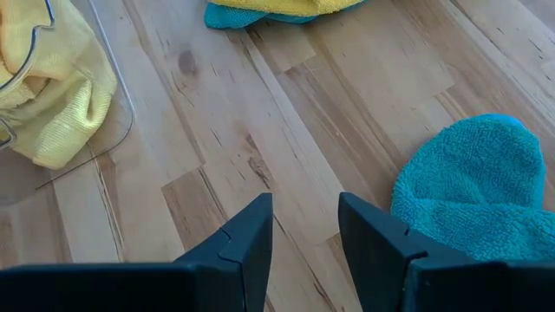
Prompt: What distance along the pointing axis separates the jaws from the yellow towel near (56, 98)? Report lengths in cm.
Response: about 15.4 cm

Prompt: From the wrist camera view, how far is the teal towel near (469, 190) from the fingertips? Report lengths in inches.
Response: about 6.2 in

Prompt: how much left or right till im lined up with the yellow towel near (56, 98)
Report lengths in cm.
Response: 21.2 cm to the left

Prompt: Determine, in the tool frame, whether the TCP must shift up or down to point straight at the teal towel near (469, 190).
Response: down

